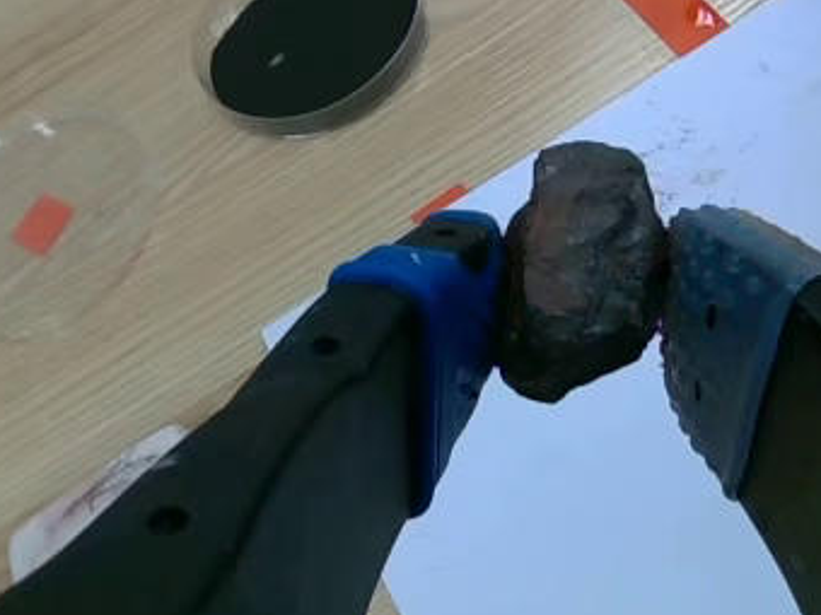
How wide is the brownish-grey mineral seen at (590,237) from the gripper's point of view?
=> 2.2 cm
